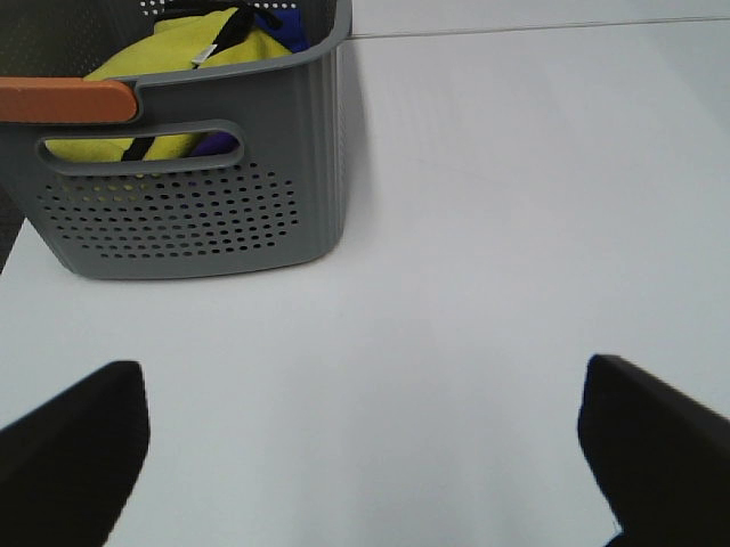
Is the grey perforated basket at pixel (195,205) left or right of the gripper, and by how much? (in centimeters)
=> It comes to 10.4cm left.
pointing at the orange strip: required horizontal and vertical move
(in centimeters)
=> It needs 14.6cm left and 4.0cm up.
Is the grey perforated basket still farther away than 33cm along the line the tool tip is pointing?
=> No.
